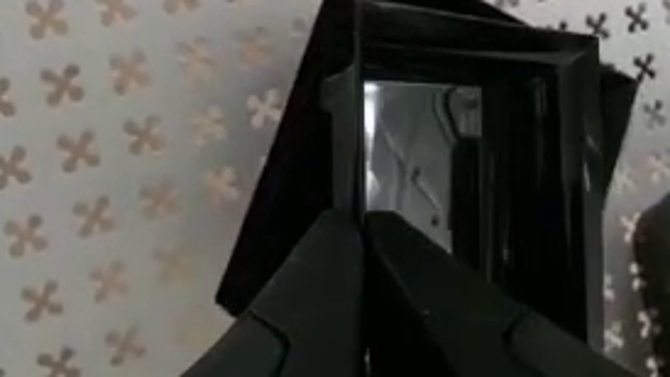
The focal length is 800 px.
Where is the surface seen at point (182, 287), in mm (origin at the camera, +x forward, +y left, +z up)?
(141, 27, -17)

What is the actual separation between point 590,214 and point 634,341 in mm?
69

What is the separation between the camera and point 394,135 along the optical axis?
121 millimetres

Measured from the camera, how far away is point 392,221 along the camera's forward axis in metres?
0.102

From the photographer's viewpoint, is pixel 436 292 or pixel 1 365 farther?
pixel 1 365

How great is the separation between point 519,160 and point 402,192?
2.2cm

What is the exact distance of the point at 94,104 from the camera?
132 mm

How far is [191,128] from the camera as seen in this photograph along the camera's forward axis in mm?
139

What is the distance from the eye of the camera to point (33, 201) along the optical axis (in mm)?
129

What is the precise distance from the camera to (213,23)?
0.455 ft

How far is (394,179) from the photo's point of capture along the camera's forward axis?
0.121 meters

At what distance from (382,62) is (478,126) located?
0.067 ft

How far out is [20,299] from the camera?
0.130 meters

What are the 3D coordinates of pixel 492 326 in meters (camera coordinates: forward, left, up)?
(0.074, -0.014, -0.012)

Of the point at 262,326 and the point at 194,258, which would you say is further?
the point at 194,258

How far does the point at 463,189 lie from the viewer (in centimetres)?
12.7

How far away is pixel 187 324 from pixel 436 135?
0.055 meters

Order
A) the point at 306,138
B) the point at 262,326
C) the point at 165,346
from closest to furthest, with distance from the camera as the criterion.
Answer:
the point at 262,326 → the point at 306,138 → the point at 165,346

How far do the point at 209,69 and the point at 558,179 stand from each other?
0.203ft

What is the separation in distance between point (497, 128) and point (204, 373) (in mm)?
78

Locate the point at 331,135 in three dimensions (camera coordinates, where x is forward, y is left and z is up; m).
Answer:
(0.114, 0.001, 0.008)

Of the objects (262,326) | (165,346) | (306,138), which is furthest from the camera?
(165,346)

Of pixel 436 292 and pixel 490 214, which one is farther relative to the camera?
pixel 490 214
